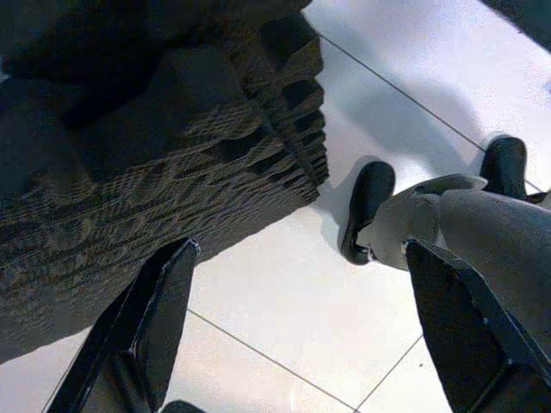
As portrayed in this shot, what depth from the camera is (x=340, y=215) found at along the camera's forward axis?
651mm

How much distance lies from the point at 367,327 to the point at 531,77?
1.767ft

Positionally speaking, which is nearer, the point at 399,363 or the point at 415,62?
the point at 415,62

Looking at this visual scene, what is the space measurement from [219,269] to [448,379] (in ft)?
2.02

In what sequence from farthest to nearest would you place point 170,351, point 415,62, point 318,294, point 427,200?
point 318,294, point 415,62, point 427,200, point 170,351

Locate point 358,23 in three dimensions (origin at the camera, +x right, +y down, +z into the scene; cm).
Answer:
(12.9, -31.1, 59.0)

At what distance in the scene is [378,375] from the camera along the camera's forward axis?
28.01 inches

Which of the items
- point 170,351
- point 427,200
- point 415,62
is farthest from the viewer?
point 415,62

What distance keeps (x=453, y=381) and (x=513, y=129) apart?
67.1cm

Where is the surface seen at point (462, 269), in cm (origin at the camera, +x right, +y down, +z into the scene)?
(4.5, 1.6, 8.7)

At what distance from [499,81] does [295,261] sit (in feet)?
1.57

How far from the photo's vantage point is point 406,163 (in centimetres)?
63.3

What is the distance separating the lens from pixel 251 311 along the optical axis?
0.69m

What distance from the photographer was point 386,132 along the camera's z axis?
0.62m

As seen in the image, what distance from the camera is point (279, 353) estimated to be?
0.70m

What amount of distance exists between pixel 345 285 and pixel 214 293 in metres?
0.26

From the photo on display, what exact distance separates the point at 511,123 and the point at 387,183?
0.800ft

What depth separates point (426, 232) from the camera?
298 millimetres

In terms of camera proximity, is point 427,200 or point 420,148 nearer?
point 427,200

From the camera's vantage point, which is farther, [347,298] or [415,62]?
[347,298]

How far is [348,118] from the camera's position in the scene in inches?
24.38

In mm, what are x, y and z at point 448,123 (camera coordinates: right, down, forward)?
(295, -147, 617)

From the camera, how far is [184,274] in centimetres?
10.1
